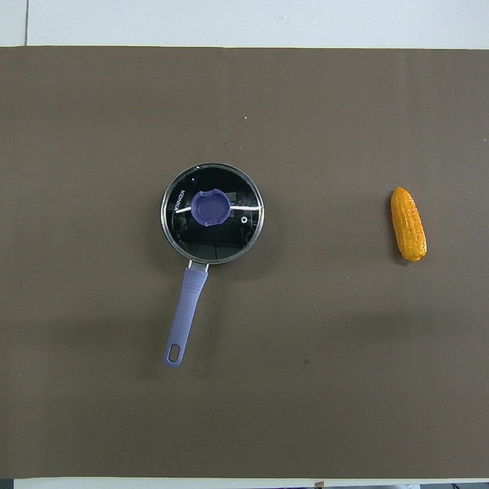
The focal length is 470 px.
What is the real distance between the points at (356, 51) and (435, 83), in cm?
16.2
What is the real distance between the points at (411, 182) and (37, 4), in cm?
80.2
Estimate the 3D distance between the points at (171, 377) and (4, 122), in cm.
57.0
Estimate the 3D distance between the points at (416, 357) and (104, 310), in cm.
57.0
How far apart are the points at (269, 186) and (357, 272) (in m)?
0.226
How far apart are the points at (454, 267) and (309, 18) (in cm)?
55.1
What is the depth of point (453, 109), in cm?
88.2
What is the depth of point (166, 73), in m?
0.888
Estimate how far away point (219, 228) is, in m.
0.830
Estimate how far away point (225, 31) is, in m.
0.906
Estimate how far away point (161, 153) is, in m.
0.878
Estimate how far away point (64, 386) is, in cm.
83.2
